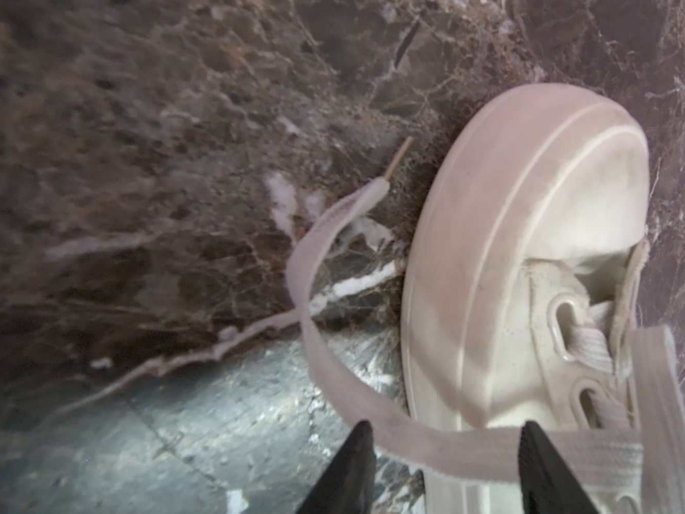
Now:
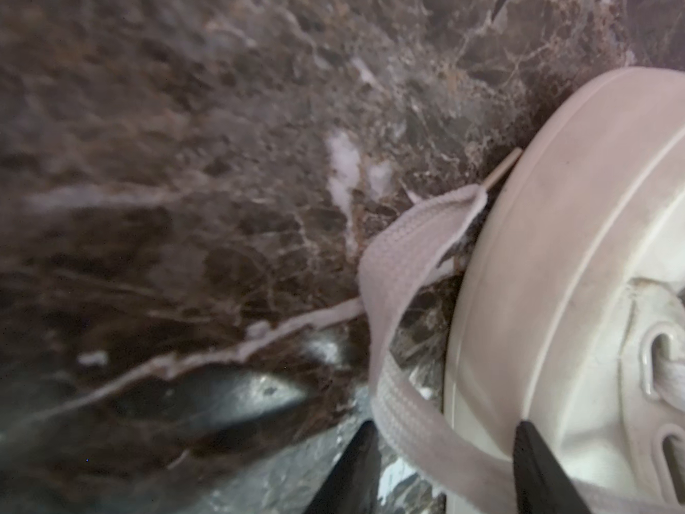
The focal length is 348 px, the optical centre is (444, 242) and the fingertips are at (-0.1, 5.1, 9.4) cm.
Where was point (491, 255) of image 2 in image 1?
[422, 255]
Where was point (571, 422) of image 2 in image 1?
[495, 385]
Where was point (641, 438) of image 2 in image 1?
[561, 394]
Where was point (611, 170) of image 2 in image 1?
[501, 175]
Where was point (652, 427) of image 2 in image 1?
[570, 384]
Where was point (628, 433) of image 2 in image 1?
[550, 390]
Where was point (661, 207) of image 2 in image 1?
[538, 200]
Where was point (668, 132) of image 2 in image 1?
[543, 139]
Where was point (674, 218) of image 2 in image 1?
[552, 207]
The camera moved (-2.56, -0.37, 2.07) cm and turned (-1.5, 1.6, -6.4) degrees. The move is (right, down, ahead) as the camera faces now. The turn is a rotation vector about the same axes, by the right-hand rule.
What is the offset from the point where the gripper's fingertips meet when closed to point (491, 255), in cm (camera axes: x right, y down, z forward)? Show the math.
Same point in image 1: (422, 255)
Lens distortion: small
Without the rotation = (422, 255) rotated by (1.5, -1.6, 6.4) degrees = (411, 243)
Disparity in x = 411 − 491 = -80 px
Pixels from centre = 411 − 444 = -33 px
Depth = (focal length × move right − pixels from centre × move ahead) / disparity = (348 × (-2.56) − (-33) × 2.07) / (-80) = (-890.88 − (-68.31)) / (-80) = -822.57 / (-80) = 10.3 cm
Right of the camera = (x − centre x) × depth / focal length = (491 − 444) × 10.3 / 348 = 1.4 cm
Down from the camera = (y − centre y) × depth / focal length = (255 − 242) × 10.3 / 348 = 0.4 cm
From the fingertips = (right, down, depth) − fingertips = (1.4, 0.4, 10.3) − (-0.1, 5.1, 9.4) = (1.5, -4.7, 0.9) cm
Is that point where the fingertips would close? no
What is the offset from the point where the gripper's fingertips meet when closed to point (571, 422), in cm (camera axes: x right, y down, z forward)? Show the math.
Same point in image 1: (495, 385)
Lens distortion: small
Without the rotation = (495, 385) rotated by (1.5, -1.6, 6.4) degrees = (469, 378)
Disparity in x = 469 − 571 = -102 px
Pixels from centre = 469 − 444 = 25 px
Depth = (focal length × move right − pixels from centre × move ahead) / disparity = (348 × (-2.56) − 25 × 2.07) / (-102) = (-890.88 − 51.75) / (-102) = -942.63 / (-102) = 9.2 cm
Right of the camera ≈ 3.4 cm
Down from the camera ≈ 4.5 cm
From the fingertips = (right, down, depth) − fingertips = (3.4, 4.5, 9.2) − (-0.1, 5.1, 9.4) = (3.5, -0.6, -0.2) cm
Is that point where the fingertips would close? maybe
